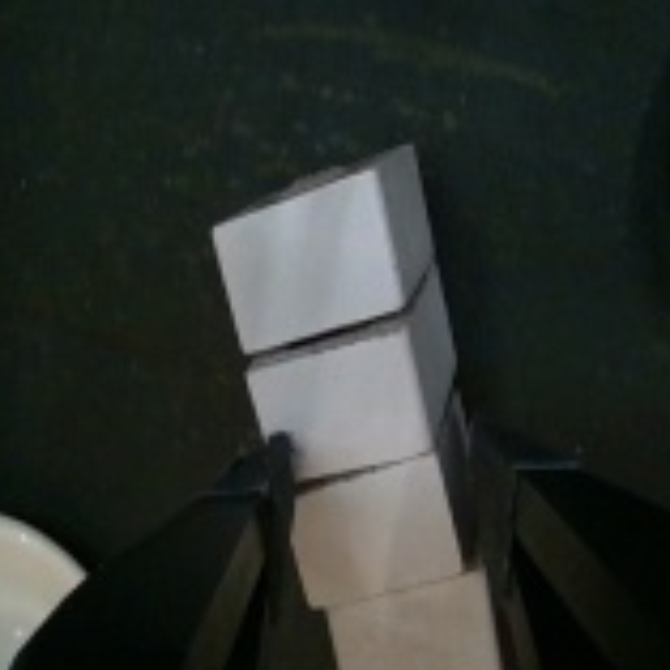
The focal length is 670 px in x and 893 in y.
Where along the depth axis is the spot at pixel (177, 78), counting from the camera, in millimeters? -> 186 millimeters.
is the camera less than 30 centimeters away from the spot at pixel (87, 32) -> Yes.
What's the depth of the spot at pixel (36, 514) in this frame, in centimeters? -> 20.8 centimeters.
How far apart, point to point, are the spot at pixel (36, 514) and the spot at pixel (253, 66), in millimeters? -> 123 millimeters.
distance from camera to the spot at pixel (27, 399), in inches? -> 8.1 inches.
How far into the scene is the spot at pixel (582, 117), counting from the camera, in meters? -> 0.166 meters.
